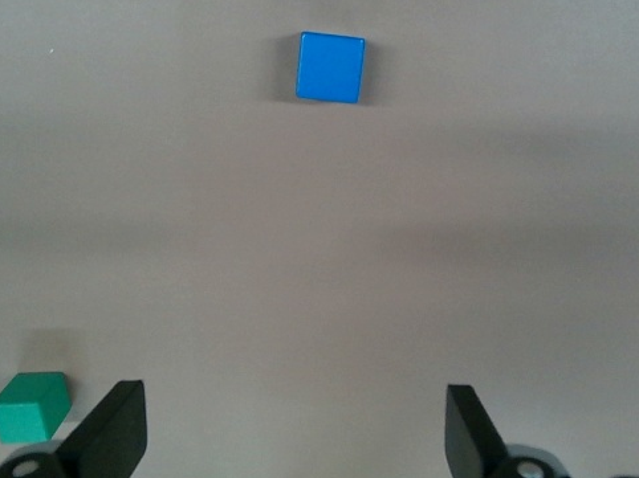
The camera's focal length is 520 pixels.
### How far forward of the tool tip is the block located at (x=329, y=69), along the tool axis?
Close to 25.0 cm.

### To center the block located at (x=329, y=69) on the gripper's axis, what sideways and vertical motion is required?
Go 0.9 cm to the right and 14.1 cm up.

